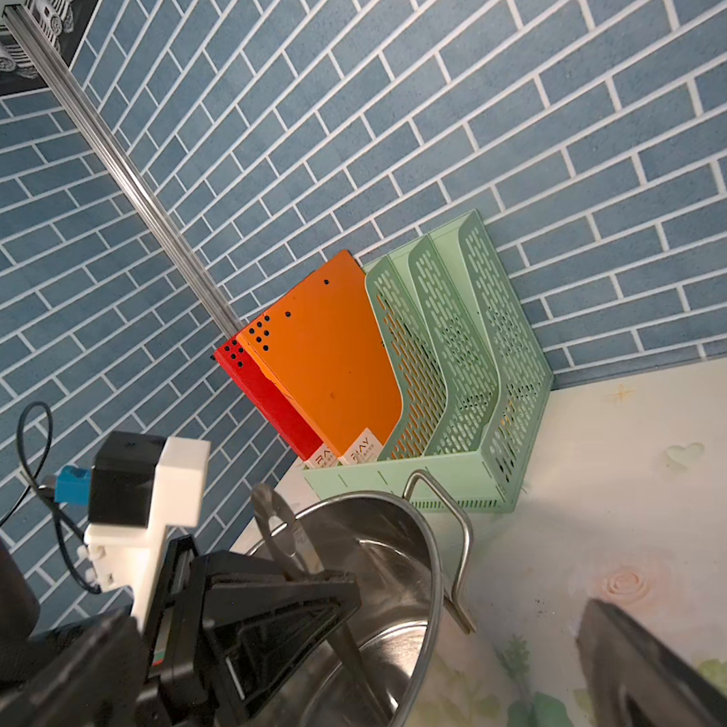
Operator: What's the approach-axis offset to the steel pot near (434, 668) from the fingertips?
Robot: Roughly 10.4 cm.
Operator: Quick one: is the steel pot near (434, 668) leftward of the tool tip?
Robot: No.
